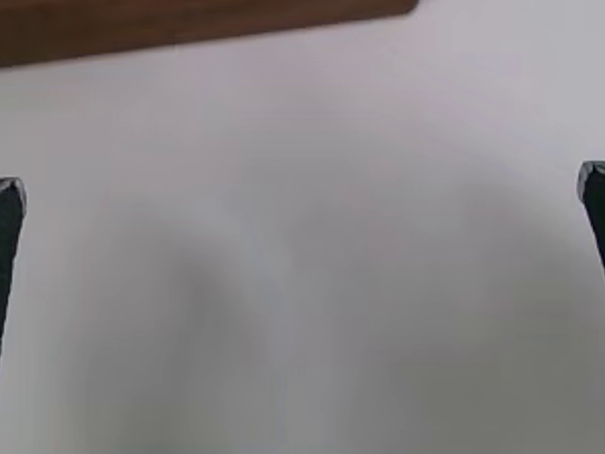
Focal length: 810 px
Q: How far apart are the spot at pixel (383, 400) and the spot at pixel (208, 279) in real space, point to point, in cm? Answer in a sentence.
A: They're about 4 centimeters apart.
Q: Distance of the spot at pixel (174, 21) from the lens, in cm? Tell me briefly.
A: 19 centimeters.
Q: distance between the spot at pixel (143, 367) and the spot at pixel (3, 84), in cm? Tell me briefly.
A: roughly 8 centimeters
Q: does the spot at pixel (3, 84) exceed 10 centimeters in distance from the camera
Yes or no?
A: yes
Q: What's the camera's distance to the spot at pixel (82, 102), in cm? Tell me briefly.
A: 18 centimeters, roughly.
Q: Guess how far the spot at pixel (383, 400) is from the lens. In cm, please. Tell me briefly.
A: About 15 centimeters.
